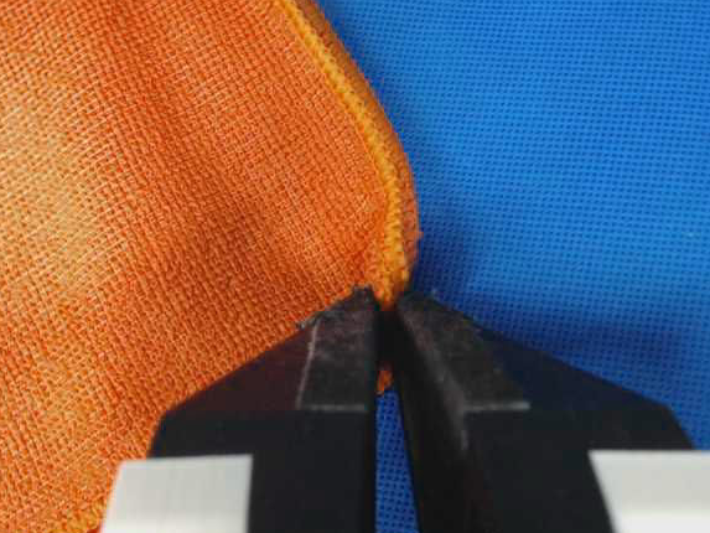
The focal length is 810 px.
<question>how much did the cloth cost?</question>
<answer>can't tell from a photo</answer>
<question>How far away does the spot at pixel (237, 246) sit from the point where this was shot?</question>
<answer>Around 0.167 meters.</answer>
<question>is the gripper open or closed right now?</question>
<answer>closed, pinching the cloth</answer>
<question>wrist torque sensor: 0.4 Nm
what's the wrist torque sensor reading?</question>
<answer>the wrist torque sensor reads 0.4 Nm.</answer>
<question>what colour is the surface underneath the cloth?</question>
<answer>the surface is blue.</answer>
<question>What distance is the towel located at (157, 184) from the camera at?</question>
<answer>The towel located at (157, 184) sits about 0.168 meters away.</answer>
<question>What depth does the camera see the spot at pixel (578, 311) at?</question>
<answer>Its depth is about 0.155 meters.</answer>
